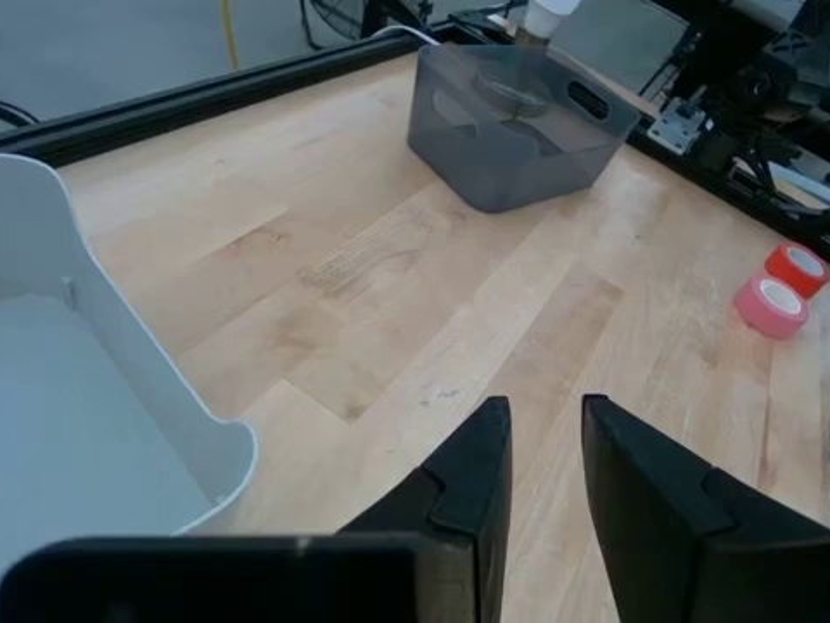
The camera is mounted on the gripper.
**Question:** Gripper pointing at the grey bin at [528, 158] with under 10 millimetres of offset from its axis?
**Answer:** No

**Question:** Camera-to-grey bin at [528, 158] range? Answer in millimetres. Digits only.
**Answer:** 441

